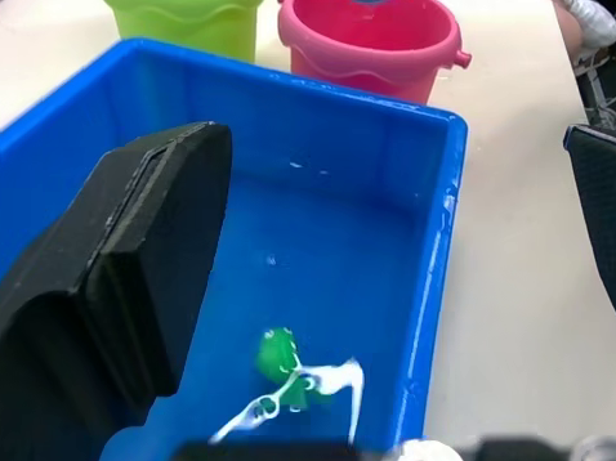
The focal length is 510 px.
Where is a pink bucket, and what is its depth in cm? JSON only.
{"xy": [400, 32], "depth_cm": 34.0}
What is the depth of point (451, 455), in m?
0.048
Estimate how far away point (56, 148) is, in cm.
23.0
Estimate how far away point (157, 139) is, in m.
0.077
